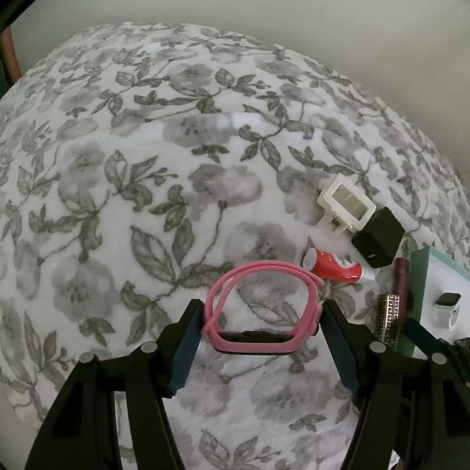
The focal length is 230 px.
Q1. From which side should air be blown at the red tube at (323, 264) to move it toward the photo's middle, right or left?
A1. right

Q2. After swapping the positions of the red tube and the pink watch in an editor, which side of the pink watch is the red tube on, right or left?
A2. left

